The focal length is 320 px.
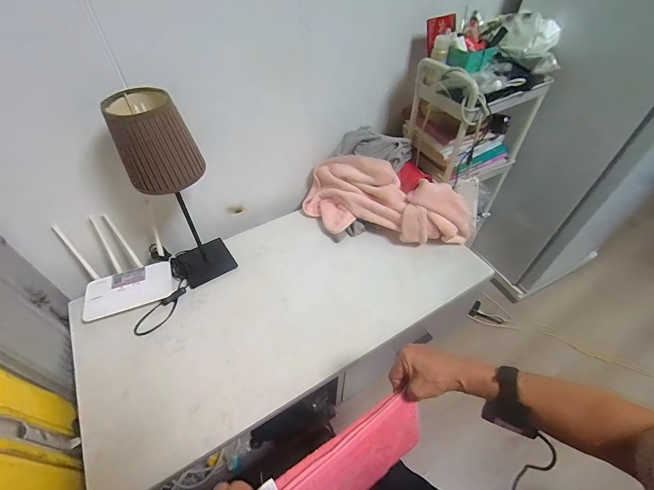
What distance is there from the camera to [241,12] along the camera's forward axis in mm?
855

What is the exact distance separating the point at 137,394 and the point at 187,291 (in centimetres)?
25.7

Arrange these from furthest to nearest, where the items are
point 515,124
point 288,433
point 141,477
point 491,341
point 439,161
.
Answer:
1. point 491,341
2. point 515,124
3. point 439,161
4. point 288,433
5. point 141,477

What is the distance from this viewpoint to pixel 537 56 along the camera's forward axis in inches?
34.06

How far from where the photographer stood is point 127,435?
2.030 ft

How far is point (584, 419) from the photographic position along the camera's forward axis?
1.260ft

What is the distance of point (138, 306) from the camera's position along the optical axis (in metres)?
0.80

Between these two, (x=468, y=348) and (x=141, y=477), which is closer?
(x=141, y=477)

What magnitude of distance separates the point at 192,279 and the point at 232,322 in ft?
0.57

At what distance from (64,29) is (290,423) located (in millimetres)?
1059

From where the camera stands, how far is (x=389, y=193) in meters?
0.94

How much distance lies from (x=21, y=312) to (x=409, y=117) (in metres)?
1.08

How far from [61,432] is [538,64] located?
55.85 inches

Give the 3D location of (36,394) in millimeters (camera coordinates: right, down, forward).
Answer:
(-569, 293, 635)

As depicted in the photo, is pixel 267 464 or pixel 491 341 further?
pixel 491 341

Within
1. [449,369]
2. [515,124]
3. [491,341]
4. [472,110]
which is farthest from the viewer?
[491,341]

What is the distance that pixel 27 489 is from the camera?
1.640 feet

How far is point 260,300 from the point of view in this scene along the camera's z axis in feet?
2.74

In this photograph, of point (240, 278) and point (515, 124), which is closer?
point (240, 278)

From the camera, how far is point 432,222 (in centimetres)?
89.4

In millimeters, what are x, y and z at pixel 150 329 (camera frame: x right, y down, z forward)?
(-415, 199, 766)

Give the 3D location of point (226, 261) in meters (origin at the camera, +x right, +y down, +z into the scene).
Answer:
(-0.283, 0.046, 0.909)

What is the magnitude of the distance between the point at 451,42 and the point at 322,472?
94.4cm
